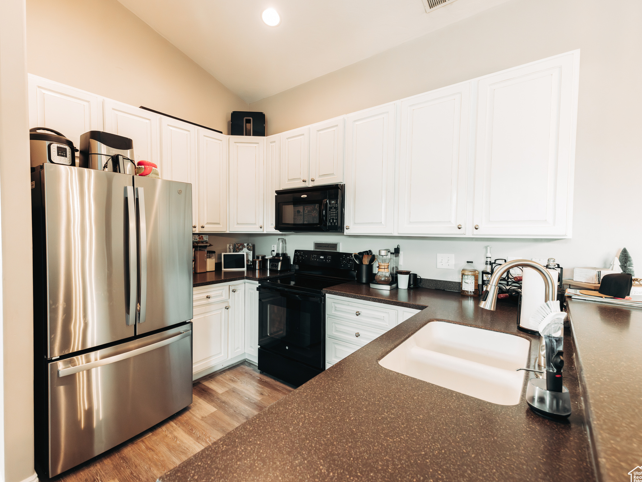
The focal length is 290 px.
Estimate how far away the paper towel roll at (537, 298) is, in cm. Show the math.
Edges: (535, 270), (529, 332)
Real span ≈ 27.7 cm
Span in pixels = √((535 - 529)² + (332 - 270)²) = 62 px
Distance from the camera = focal length × real span / span in pixels = 290 × 27.7 / 62 = 129.6 cm
